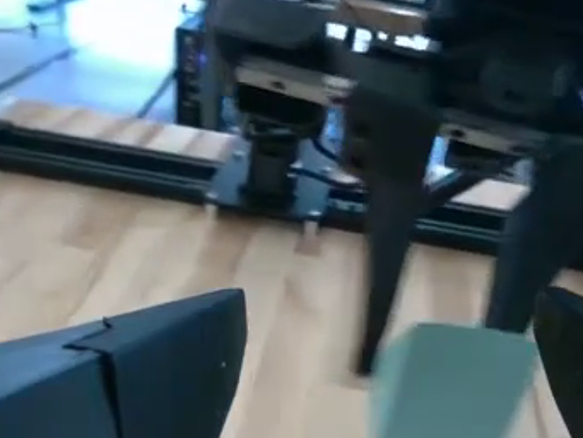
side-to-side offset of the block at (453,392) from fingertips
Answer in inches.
right by 0.6

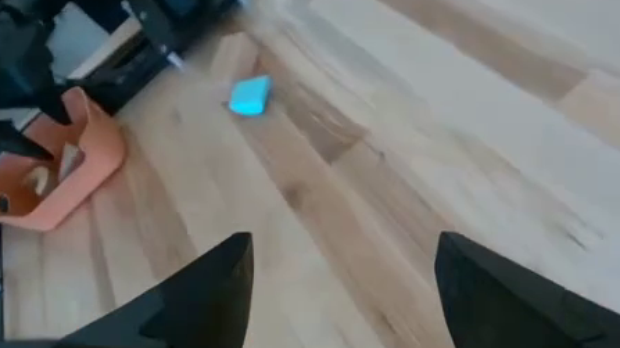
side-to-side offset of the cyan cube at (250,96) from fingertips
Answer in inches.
left by 2.4

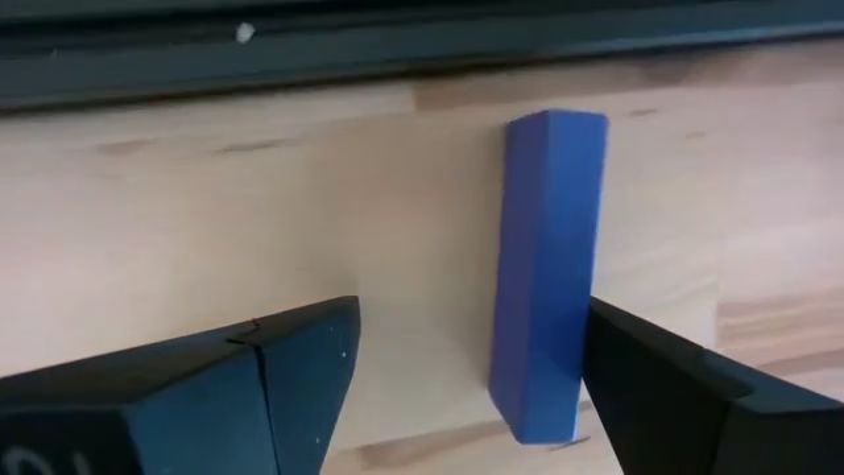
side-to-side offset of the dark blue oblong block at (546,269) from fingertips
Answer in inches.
right by 0.6

